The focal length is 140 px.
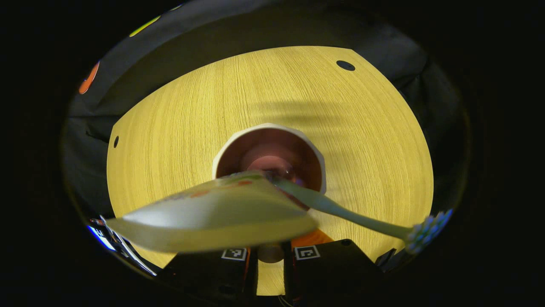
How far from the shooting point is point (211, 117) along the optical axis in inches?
10.84

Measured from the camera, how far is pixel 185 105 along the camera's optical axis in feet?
0.931

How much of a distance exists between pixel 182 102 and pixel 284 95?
0.882ft

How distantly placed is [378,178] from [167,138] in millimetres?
519

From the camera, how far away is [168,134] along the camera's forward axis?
279 mm

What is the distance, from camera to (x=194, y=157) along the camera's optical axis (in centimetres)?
26.4

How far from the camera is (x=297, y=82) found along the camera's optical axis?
27.5 centimetres

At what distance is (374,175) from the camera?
23.0cm

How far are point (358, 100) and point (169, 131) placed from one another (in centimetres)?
49.3

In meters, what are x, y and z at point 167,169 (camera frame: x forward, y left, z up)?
(0.259, 0.246, -0.033)

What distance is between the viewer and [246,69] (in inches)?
11.07

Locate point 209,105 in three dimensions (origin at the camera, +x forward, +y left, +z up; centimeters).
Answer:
(28.0, 14.5, 13.8)

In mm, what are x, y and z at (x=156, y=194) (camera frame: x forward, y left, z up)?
(249, 295, -111)

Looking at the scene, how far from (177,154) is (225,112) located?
0.517 feet

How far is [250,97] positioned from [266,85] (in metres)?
0.052

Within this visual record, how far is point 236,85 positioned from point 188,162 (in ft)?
0.766

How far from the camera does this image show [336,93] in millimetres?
267

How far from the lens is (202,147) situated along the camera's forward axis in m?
0.267
